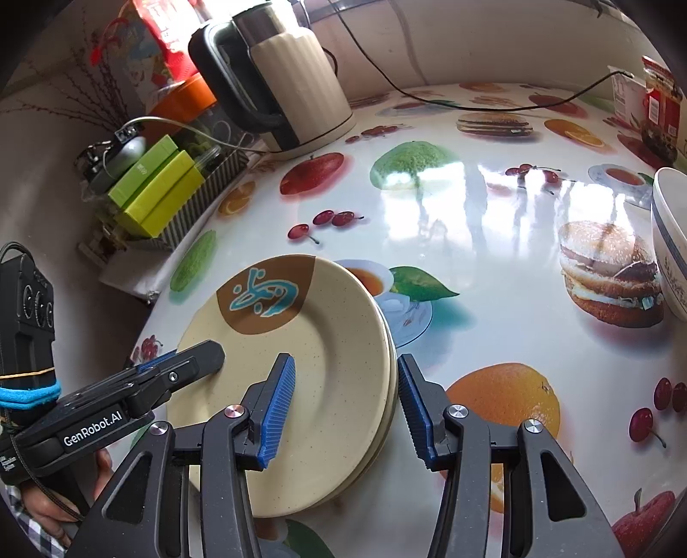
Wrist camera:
Query: Estimate how far from the lens the point at (364, 505) is. Answer in meters.
Result: 0.096 m
Query: What's the distance to the point at (131, 389) from the camera position in meters?
Result: 0.078 m
Query: Guess how far the point at (268, 364) is from the lens. Answer in meters.
Result: 0.137 m
Query: What's the distance to the point at (497, 246) from the camera position in meters?
Result: 0.144 m
Query: If I'm looking through this camera, how far away is the point at (481, 403) in meters?
Result: 0.103 m
Query: the point at (124, 269) further from lens than the point at (508, 132)
Reply YES or NO.
Result: YES
Query: Find the distance between the point at (497, 246) and the point at (508, 132). Answer in meters.
Result: 0.173 m
